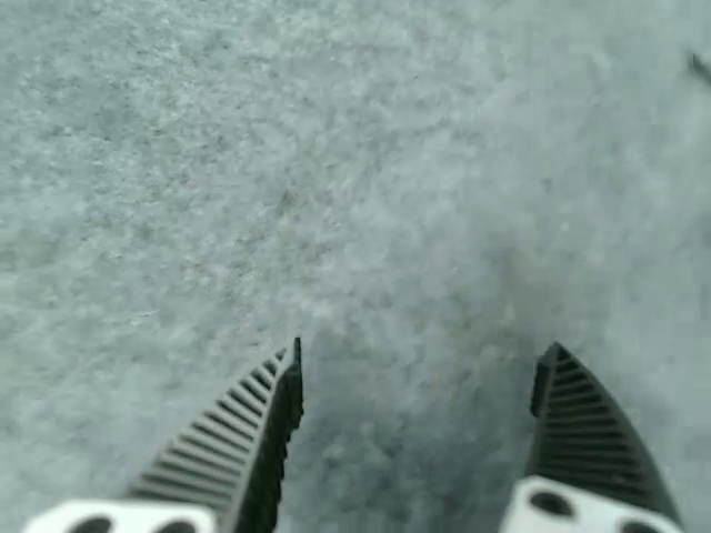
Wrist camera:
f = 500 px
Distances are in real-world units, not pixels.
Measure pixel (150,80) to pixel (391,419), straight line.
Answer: ~144 mm
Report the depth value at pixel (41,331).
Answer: ~147 mm
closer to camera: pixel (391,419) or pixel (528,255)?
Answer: pixel (391,419)
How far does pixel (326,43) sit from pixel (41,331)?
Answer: ~143 mm
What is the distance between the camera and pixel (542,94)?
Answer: ~206 mm
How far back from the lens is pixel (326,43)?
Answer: ~198 mm
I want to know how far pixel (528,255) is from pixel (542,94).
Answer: ~74 mm
